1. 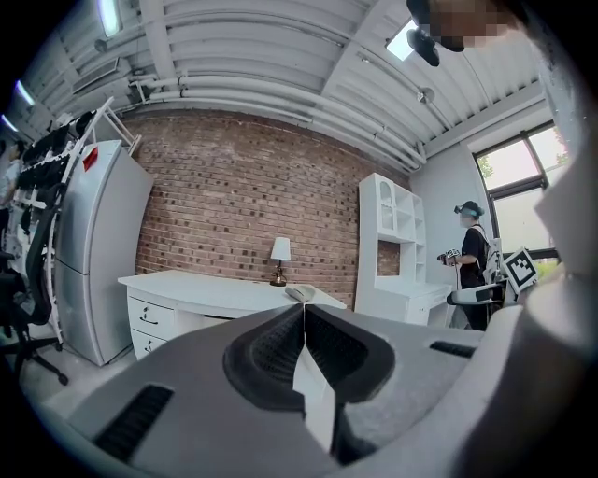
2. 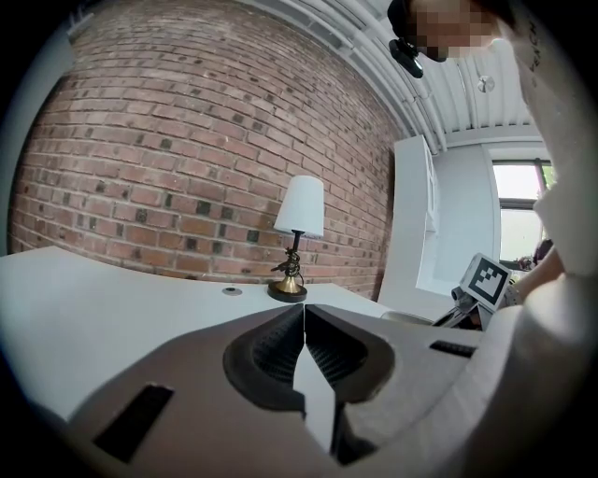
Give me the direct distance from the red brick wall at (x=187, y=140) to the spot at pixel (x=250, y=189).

0.3 meters

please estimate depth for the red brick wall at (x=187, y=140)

0.3 meters

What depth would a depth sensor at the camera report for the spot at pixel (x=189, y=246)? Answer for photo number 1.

1.0 meters

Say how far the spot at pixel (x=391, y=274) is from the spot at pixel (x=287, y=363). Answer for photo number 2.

1.0 meters

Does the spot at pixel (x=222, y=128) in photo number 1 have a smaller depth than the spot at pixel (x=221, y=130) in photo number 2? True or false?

false

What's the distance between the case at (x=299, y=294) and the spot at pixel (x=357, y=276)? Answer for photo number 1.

1.0 meters

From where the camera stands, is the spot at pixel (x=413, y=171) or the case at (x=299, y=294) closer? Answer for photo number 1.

the case at (x=299, y=294)

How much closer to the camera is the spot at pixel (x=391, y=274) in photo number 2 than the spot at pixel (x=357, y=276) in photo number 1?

0.6 meters

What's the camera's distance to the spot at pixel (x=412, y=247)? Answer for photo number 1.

1.4 meters

